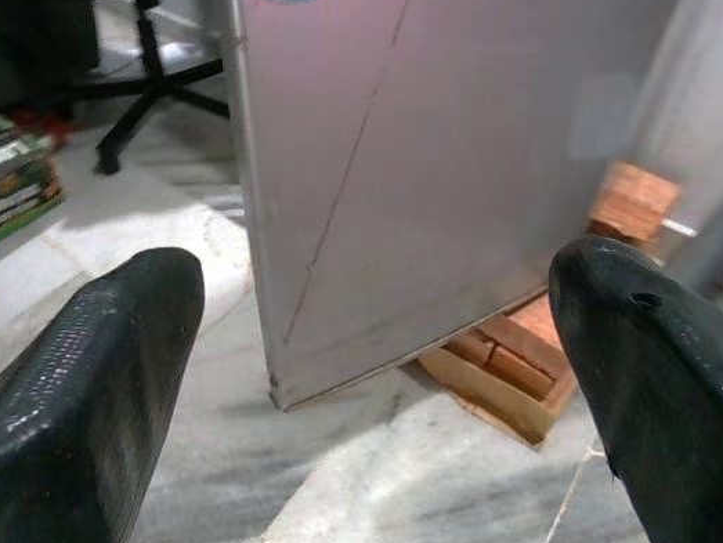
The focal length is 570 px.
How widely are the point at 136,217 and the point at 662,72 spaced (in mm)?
1005

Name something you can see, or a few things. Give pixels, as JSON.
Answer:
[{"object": "office chair", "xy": [152, 0]}, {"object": "pale marble floor", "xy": [105, 264]}]

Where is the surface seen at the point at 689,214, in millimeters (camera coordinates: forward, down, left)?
(1002, -102, -581)

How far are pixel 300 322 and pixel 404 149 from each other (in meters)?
0.19

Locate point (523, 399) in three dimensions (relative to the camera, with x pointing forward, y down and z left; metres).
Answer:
(0.800, 0.180, -0.226)

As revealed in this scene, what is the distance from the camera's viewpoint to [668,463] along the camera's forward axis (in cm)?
6.9

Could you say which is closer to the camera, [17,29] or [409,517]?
[409,517]

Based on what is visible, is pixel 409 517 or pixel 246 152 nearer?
pixel 246 152

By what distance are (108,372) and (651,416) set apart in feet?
0.22

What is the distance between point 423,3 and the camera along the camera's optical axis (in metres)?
0.39

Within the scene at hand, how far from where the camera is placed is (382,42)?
0.39m

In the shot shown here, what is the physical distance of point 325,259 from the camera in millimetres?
505

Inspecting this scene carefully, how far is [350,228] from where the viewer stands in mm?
499

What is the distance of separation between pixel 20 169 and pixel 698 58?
47.52 inches

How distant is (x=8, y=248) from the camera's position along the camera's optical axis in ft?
3.50

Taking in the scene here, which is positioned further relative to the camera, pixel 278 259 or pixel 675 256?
pixel 675 256

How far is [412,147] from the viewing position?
479 millimetres

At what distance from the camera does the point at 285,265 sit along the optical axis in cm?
47.9
